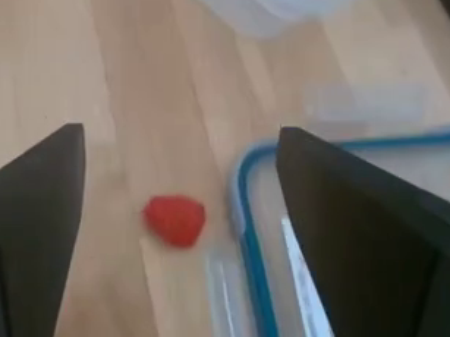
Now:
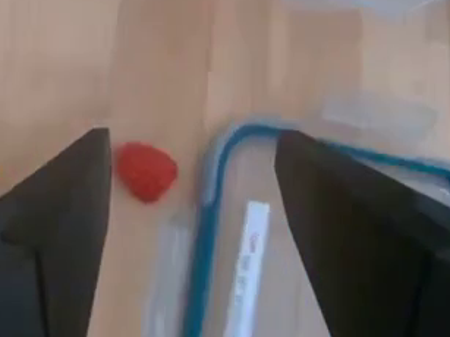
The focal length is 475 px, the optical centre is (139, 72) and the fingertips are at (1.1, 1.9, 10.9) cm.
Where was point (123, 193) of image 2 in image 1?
[161, 244]
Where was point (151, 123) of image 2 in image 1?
[169, 176]
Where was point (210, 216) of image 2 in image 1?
[250, 242]
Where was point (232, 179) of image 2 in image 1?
[257, 202]
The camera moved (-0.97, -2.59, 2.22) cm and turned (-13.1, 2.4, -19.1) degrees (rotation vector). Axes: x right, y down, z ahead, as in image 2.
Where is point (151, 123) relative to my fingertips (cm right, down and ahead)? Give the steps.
Same point in image 1: (169, 176)
Lens distortion: small
With the camera's turn undone = (169, 176) rotated by (13.1, -2.4, 19.1) degrees = (132, 68)
Parallax in y = 68 - 123 = -55 px
Pixels from centre = 68 - 72 = -4 px
Depth = (focal length * move down - pixels from centre * move ahead) / parallax = (475 * (-2.59) - (-4) * 2.22) / (-55) = (-1230.25 - (-8.88)) / (-55) = -1221.37 / (-55) = 22.2 cm
Right of the camera = (x - centre x) * depth / focal length = (151 - 139) * 22.2 / 475 = 0.6 cm
Down from the camera = (y - centre y) * depth / focal length = (123 - 72) * 22.2 / 475 = 2.4 cm
From the fingertips = (right, down, depth) - fingertips = (0.6, 2.4, 22.2) - (1.1, 1.9, 10.9) = (-0.5, 0.5, 11.3) cm
Between the fingers? no
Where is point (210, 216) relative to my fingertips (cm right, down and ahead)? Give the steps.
Same point in image 1: (250, 242)
Lens distortion: small
With the camera's turn undone = (250, 242) rotated by (13.1, -2.4, 19.1) degrees = (183, 150)
Parallax in y = 150 - 216 = -66 px
Pixels from centre = 150 - 72 = 78 px
Depth = (focal length * move down - pixels from centre * move ahead) / parallax = (475 * (-2.59) - 78 * 2.22) / (-66) = (-1230.25 - 173.16) / (-66) = -1403.41 / (-66) = 21.3 cm
Right of the camera = (x - centre x) * depth / focal length = (210 - 139) * 21.3 / 475 = 3.2 cm
Down from the camera = (y - centre y) * depth / focal length = (216 - 72) * 21.3 / 475 = 6.5 cm
From the fingertips = (right, down, depth) - fingertips = (3.2, 6.5, 21.3) - (1.1, 1.9, 10.9) = (2.1, 4.6, 10.4) cm
Between the fingers? no
